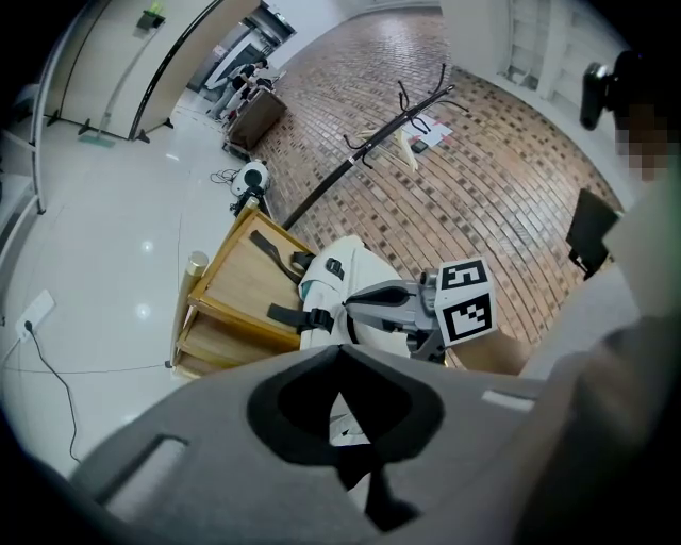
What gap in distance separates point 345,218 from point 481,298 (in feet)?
3.40

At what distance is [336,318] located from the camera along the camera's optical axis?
0.924 feet

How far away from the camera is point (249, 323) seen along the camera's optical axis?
20.0 cm

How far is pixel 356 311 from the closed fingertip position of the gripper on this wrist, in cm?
11.0

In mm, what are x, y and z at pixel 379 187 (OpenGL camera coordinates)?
(259, 531, -976)

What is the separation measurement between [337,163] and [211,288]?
132.2 centimetres

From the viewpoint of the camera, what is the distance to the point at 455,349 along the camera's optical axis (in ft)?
0.60

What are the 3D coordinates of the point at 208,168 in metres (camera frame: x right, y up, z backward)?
(-1.426, 1.084, -1.280)

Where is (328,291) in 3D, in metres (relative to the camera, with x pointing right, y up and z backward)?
(-0.022, -0.042, -0.301)

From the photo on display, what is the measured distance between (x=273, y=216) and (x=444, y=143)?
1.54 m

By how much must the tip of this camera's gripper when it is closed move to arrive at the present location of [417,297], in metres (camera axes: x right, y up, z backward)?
(0.097, 0.014, -0.094)

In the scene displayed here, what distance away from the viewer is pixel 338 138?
118.1 cm

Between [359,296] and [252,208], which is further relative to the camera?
[252,208]

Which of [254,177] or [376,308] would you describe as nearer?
[376,308]

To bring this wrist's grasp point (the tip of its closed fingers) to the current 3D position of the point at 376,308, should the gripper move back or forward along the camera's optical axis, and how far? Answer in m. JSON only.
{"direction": "forward", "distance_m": 0.101}

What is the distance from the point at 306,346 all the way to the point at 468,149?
1.28 metres

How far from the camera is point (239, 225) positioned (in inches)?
13.13

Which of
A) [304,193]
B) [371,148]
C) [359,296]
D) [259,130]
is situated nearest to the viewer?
[359,296]

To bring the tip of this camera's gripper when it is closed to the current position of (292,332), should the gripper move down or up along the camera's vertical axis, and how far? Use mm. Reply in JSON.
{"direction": "down", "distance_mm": 51}

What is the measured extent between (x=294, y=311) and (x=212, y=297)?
0.424ft

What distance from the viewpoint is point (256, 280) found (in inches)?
10.59

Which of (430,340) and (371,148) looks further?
(371,148)

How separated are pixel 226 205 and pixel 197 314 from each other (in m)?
1.37

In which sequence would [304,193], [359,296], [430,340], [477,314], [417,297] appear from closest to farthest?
[477,314], [430,340], [417,297], [359,296], [304,193]

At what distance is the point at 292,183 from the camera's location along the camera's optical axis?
1413 mm

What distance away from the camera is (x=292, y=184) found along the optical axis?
1411 mm

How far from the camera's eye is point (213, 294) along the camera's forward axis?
0.610 ft
